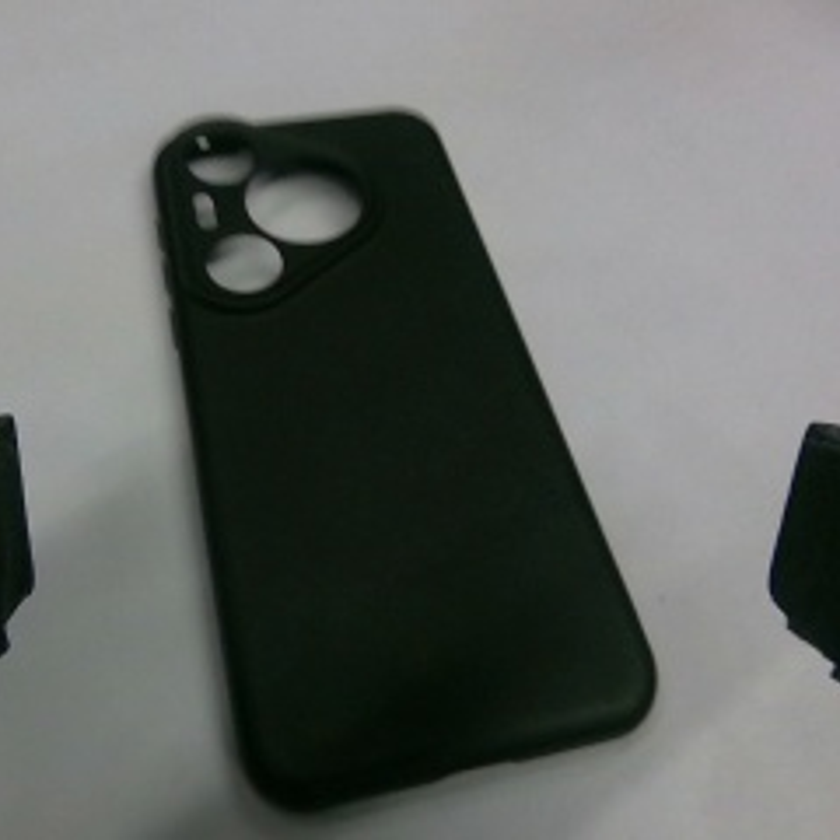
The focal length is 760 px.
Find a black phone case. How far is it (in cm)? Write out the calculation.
Location: (386, 456)
Edge pixels: (201, 481), (547, 395)
Apparent size = √((547 - 201)² + (481 - 395)²) = 357 px
Actual size ≈ 7.6 cm
Depth = focal length · actual size / apparent size = 760 · 7.6 / 357 = 16.2 cm
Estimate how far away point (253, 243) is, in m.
0.18
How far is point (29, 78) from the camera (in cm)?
22.3
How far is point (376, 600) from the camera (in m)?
0.14
